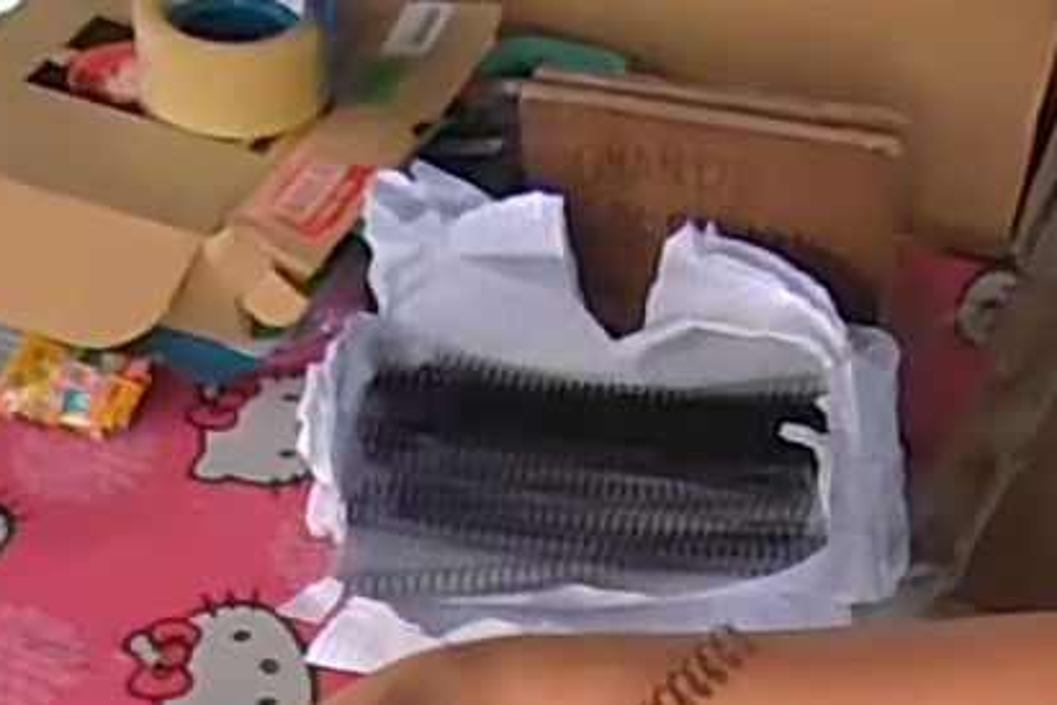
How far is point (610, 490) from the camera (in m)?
0.685
